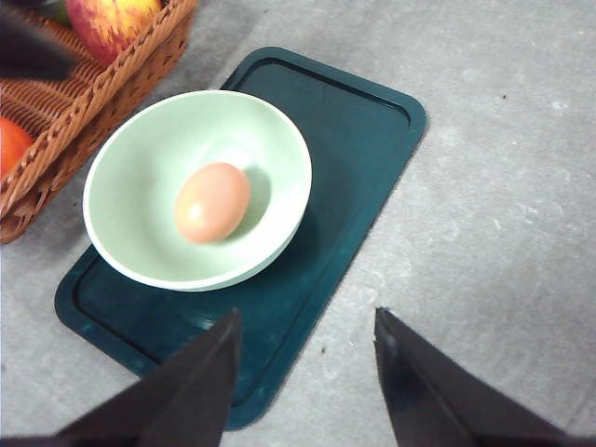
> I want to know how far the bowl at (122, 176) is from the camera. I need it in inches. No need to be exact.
11
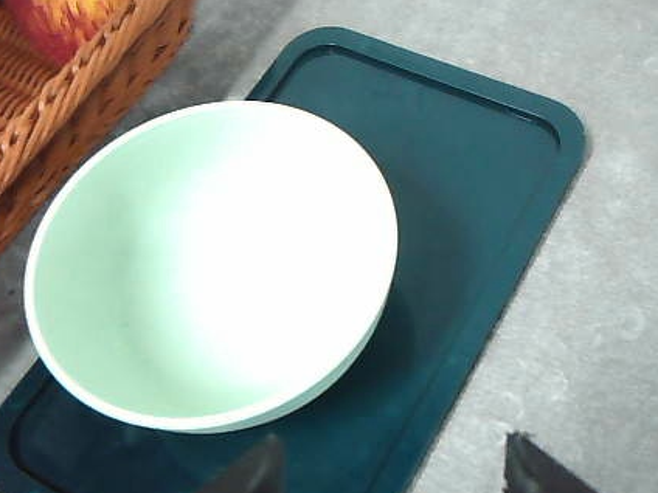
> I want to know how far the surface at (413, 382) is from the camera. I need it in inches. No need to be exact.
11
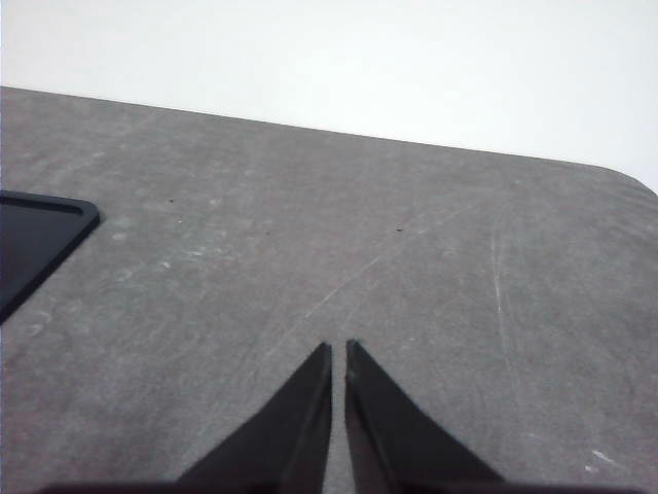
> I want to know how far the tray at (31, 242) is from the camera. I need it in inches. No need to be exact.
14
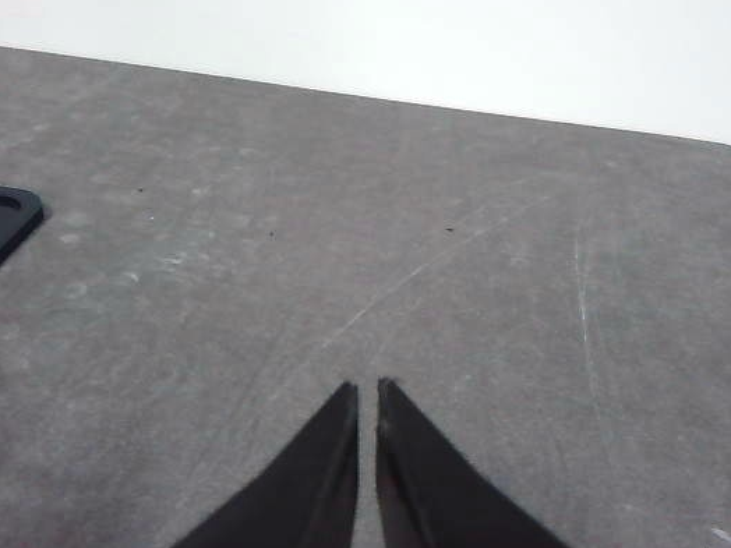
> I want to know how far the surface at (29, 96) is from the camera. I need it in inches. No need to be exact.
22
